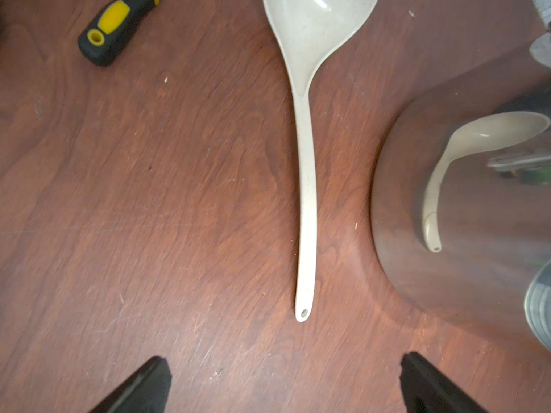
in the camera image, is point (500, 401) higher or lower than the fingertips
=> Lower.
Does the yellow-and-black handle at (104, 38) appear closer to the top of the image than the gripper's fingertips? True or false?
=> True.
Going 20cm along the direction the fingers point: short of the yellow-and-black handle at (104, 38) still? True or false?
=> False.
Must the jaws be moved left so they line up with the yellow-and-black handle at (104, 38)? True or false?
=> True.
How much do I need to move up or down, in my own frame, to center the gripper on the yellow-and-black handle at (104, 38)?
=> Up by 12cm.
